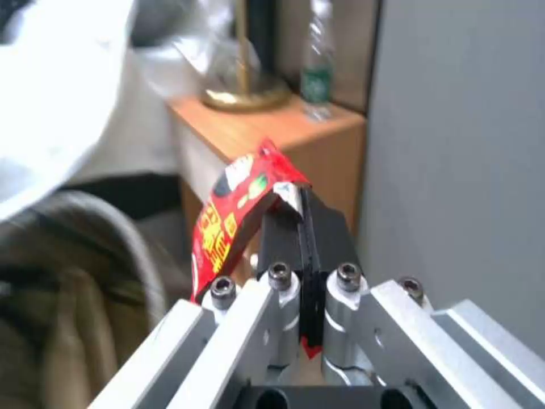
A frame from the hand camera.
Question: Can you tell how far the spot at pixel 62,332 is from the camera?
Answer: Approximately 288 millimetres.

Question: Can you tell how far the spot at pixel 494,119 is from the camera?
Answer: Approximately 403 millimetres.

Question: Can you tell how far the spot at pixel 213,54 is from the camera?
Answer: Approximately 738 millimetres.

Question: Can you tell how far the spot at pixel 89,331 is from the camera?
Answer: Approximately 289 millimetres.

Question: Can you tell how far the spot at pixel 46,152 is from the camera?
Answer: Approximately 549 millimetres.

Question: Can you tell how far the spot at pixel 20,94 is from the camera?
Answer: Approximately 531 millimetres.

